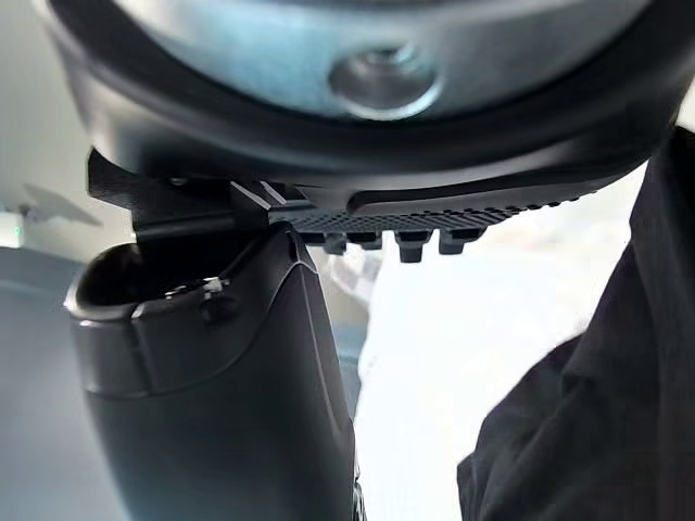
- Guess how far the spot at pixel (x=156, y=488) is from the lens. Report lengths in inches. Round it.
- Its depth is about 2 in.
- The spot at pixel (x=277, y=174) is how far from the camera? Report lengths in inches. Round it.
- Estimated at 2 in.
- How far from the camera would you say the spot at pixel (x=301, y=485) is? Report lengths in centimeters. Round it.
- Roughly 7 cm from the viewpoint.
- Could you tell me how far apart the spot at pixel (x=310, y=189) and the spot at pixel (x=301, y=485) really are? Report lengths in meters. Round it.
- Around 0.06 m.
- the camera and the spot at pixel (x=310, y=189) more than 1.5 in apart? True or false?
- True.
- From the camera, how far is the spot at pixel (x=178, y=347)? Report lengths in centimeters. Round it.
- Its depth is about 5 cm.
